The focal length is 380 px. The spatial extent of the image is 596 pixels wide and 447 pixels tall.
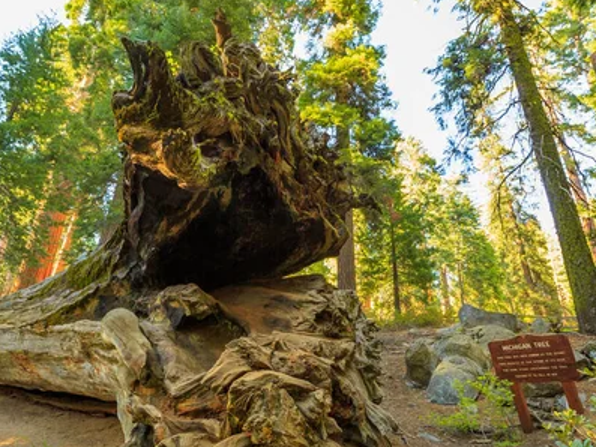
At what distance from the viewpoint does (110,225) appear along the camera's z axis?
409 inches

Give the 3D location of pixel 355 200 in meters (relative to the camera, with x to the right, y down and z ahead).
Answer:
(1.01, -0.41, 7.12)

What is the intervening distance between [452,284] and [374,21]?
22656mm

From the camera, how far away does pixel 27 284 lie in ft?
33.5

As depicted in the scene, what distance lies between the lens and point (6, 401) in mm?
6006

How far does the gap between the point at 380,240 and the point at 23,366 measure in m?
15.3

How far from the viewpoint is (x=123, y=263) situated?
5.42 m

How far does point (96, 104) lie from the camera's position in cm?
1200

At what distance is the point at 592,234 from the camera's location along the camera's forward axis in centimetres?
1320

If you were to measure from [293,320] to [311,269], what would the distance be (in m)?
11.1

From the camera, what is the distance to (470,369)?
24.0ft

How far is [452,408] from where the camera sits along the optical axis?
654 cm

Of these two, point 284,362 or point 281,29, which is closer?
point 284,362

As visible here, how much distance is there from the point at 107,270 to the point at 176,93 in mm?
3123

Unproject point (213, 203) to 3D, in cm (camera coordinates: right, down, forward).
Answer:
(-109, -25, 482)

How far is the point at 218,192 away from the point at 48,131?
7.13 metres

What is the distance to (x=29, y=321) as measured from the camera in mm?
5485

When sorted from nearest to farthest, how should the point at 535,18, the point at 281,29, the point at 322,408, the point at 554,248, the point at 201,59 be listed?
the point at 322,408, the point at 201,59, the point at 535,18, the point at 281,29, the point at 554,248

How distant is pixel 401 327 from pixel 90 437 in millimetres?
11401

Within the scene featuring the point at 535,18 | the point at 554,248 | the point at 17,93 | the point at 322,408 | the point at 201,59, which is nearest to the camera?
the point at 322,408

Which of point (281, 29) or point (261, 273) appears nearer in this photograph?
point (261, 273)

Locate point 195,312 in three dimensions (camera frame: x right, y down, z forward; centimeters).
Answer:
(-117, 102, 419)

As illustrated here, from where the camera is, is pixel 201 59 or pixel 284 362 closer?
pixel 284 362
